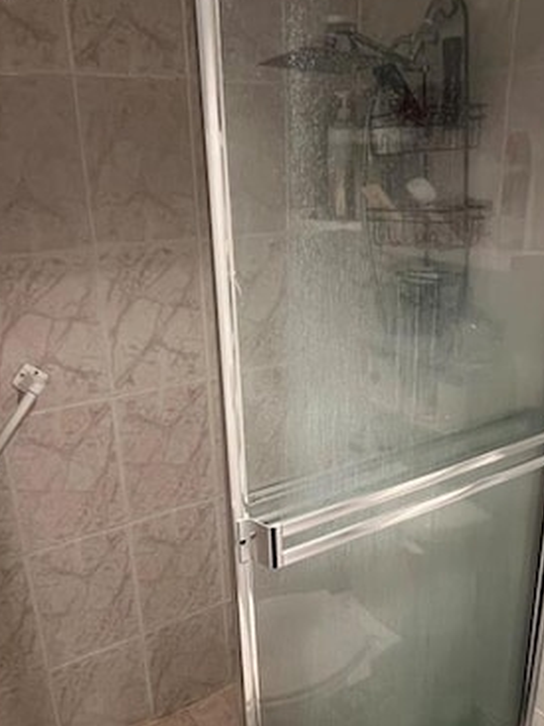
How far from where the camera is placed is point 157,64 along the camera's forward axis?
1.54 m

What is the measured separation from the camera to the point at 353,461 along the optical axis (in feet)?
3.82

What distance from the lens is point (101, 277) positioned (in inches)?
63.2

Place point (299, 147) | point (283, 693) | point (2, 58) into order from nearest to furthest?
point (299, 147) → point (283, 693) → point (2, 58)

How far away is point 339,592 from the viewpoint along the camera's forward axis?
4.00 ft

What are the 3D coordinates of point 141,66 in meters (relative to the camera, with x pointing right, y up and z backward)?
(-0.27, 0.63, -1.53)

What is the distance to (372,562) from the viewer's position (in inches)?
49.2

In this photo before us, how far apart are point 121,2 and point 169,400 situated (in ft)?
2.92

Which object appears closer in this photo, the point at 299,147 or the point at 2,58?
the point at 299,147

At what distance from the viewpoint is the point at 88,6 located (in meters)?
1.46

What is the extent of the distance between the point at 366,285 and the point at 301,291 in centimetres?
13

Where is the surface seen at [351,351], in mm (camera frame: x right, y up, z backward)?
(137, 14, -1125)

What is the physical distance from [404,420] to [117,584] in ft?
3.29

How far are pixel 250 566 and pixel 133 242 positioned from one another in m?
0.86

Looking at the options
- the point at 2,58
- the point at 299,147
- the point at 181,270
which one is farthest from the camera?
the point at 181,270

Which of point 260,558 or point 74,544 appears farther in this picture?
point 74,544

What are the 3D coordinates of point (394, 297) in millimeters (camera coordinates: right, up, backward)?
(214, 105, -1152)

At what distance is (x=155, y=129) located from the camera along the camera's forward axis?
5.16 feet

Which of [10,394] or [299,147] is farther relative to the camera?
[10,394]

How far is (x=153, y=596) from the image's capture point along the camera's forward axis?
187 cm

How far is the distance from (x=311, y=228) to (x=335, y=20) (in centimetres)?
28

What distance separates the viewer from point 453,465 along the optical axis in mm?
1261

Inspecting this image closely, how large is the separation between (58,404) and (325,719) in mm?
915
